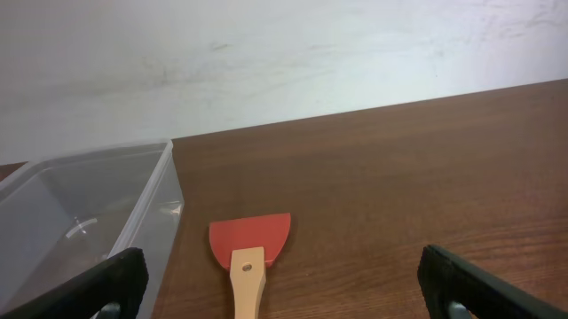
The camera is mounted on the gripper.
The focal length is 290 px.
<question>Which direction, right or left, would a robot push the wooden handle to get it to the container at (91,203)?
Options: left | right</question>
<answer>left</answer>
<question>Which sideways direction, as seen in the image, moves the gripper toward the orange scraper?
Options: left | right</question>
<answer>left</answer>
